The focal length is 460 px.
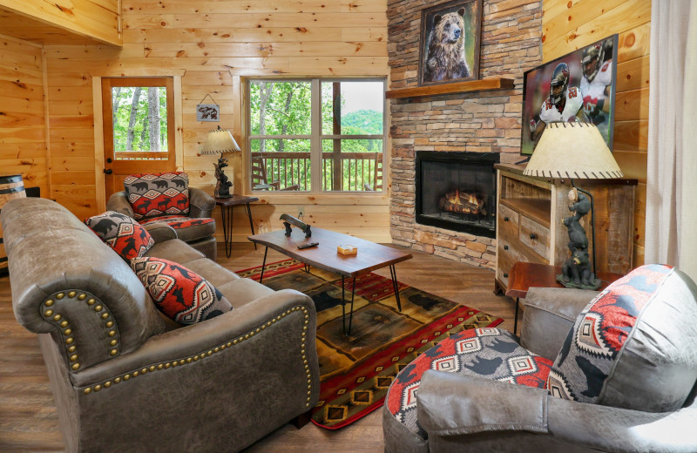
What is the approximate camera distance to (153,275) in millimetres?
1722

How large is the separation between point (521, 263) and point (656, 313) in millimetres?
1518

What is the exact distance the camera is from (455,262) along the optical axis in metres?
4.75

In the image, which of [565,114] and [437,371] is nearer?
[437,371]

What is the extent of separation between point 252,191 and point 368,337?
10.8 feet

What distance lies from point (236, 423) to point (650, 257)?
1.90 meters

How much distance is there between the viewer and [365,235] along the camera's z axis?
558cm

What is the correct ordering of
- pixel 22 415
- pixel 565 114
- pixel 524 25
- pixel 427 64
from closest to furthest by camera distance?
pixel 22 415, pixel 565 114, pixel 524 25, pixel 427 64

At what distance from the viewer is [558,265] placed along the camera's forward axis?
8.42 feet

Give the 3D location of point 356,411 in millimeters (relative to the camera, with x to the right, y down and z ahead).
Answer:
(38, 845, 2113)

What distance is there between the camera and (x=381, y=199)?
18.1ft

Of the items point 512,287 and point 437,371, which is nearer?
point 437,371

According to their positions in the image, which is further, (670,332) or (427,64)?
(427,64)

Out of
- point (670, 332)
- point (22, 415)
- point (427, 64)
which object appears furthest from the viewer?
point (427, 64)

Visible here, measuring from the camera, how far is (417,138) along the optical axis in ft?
16.6

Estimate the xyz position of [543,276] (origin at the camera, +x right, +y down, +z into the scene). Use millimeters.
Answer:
(973, 250, 2312)

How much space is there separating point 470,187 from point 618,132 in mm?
2104

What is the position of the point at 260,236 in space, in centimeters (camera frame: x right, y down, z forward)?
(-70, 8, 365)

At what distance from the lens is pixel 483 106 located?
14.5 ft

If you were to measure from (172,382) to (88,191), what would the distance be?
4769mm

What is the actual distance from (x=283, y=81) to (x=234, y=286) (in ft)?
12.4

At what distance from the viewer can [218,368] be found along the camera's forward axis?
5.28 ft

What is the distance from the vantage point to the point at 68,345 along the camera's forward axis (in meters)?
1.31
